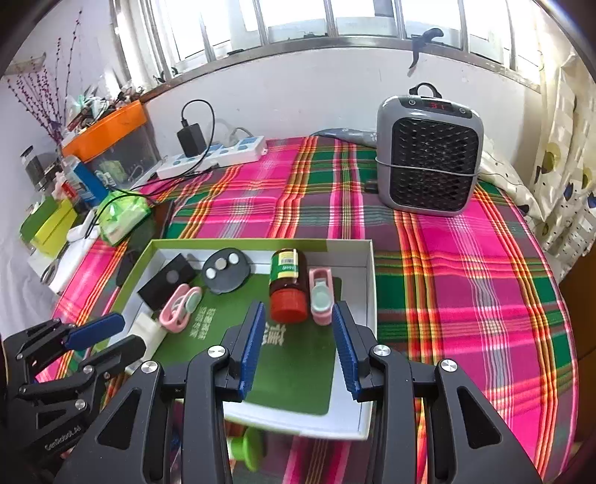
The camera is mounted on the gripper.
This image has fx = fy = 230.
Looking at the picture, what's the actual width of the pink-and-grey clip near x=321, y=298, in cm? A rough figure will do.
That'd be about 2 cm.
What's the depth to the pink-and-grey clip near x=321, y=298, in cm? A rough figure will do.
I'd say 16 cm.
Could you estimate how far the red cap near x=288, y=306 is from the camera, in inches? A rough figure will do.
It's roughly 6 in from the lens.
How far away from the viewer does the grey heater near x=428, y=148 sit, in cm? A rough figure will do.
Roughly 18 cm from the viewpoint.
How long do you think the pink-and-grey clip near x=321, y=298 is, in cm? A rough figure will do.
Approximately 5 cm.
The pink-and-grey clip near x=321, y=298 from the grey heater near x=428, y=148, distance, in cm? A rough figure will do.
Around 17 cm, point to point.
